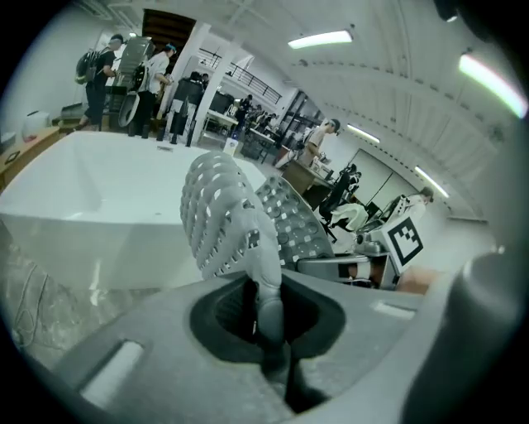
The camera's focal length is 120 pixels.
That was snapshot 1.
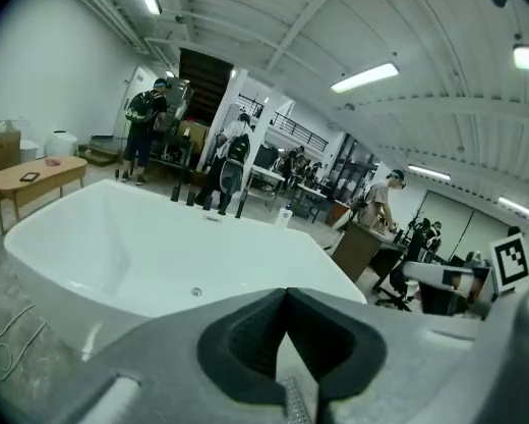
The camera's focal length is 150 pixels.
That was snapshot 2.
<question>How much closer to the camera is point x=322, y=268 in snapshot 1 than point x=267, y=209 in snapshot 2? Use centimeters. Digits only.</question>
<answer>336</answer>
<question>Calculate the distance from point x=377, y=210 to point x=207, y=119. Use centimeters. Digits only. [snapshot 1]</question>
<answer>587</answer>
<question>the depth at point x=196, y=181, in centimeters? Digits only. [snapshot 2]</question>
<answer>309</answer>
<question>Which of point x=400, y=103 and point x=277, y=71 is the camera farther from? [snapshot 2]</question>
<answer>point x=277, y=71</answer>
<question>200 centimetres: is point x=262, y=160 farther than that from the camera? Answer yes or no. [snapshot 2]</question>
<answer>Yes</answer>
